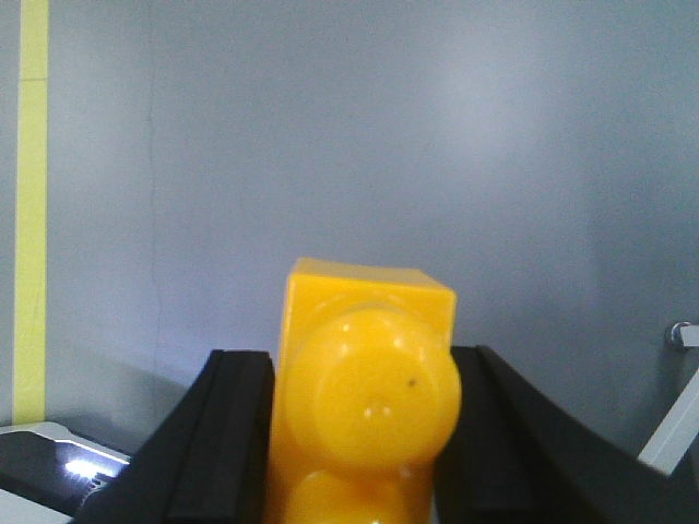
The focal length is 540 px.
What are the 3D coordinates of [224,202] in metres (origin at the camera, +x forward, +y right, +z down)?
(1.108, -0.254, -0.086)

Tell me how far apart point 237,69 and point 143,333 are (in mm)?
581

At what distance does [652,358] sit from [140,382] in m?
1.057

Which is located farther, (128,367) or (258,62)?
(258,62)

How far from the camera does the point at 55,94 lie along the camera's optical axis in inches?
43.42

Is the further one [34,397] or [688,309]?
[688,309]

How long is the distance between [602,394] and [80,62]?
4.211ft

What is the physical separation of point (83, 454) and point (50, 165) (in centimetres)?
57.3

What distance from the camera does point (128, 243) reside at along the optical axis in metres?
1.078

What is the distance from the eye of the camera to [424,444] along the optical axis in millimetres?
99

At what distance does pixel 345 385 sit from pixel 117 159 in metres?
1.123

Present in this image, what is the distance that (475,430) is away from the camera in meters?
0.104

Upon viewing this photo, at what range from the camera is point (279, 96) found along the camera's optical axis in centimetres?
115.9

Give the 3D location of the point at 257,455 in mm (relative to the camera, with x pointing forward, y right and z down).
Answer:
(103, -17, 40)

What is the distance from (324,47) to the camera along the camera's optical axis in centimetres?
119.0

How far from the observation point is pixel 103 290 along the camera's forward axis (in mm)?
1060

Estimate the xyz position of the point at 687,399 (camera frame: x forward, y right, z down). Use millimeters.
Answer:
(985, 616, 281)

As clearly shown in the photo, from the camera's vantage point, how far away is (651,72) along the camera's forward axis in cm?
127.7

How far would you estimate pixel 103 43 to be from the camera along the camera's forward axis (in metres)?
1.129

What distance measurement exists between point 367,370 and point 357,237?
1032 millimetres
